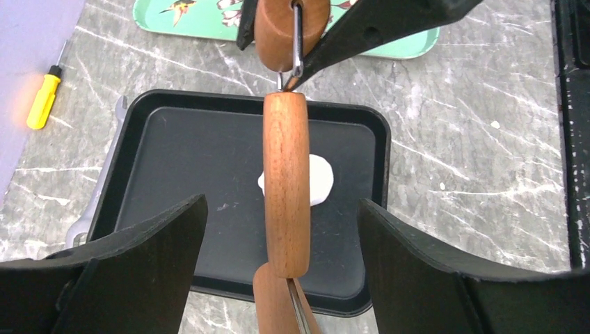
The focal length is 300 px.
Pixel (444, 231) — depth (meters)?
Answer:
About 0.342 m.
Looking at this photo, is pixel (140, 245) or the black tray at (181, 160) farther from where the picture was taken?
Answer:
The black tray at (181, 160) lies farther out.
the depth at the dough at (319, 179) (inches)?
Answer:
That's 14.2 in.
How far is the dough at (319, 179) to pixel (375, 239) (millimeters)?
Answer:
About 248 mm apart.
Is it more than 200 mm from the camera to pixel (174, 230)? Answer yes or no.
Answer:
no
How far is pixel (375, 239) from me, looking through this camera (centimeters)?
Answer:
11.4 cm or so.
